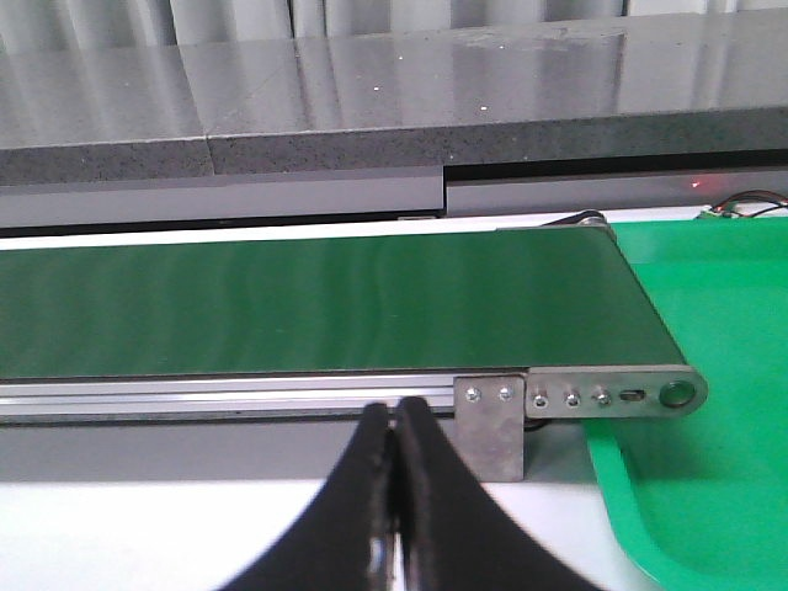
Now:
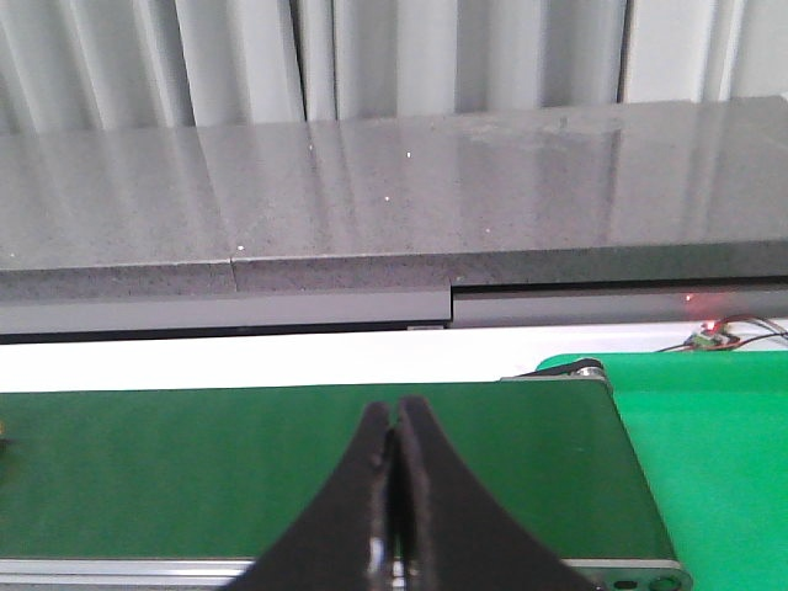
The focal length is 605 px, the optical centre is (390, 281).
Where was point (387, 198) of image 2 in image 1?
[376, 88]
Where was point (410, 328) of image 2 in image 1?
[400, 218]
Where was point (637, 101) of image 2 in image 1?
[640, 14]
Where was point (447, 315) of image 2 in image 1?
[440, 204]
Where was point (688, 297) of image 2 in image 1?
[695, 178]
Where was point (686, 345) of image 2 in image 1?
[694, 222]
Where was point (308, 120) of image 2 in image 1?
[295, 37]
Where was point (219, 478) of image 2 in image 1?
[187, 316]
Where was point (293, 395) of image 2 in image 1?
[271, 249]
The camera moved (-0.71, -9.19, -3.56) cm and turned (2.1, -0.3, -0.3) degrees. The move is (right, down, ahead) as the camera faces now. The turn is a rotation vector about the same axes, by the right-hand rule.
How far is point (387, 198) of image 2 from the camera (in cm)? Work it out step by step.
In image 1: (376, 88)
Lens distortion: small
Corrected for the turn = (376, 88) rotated by (-2.1, 0.3, 0.3) degrees = (380, 112)
Parallax in y = 112 - 198 = -86 px
Pixels from centre = 112 - 281 = -169 px
Depth = (focal length × move down - pixels from centre × move ahead) / parallax = (605 × (-9.19) - (-169) × (-3.56)) / (-86) = (-5559.95 - 601.64) / (-86) = -6161.59 / (-86) = 71.6 cm
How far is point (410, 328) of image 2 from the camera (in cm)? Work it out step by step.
In image 1: (400, 218)
Lens distortion: small
Corrected for the turn = (400, 218) rotated by (-2.1, 0.3, 0.3) degrees = (403, 240)
Parallax in y = 240 - 328 = -88 px
Pixels from centre = 240 - 281 = -41 px
Depth = (focal length × move down - pixels from centre × move ahead) / parallax = (605 × (-9.19) - (-41) × (-3.56)) / (-88) = (-5559.95 - 145.96) / (-88) = -5705.91 / (-88) = 64.8 cm
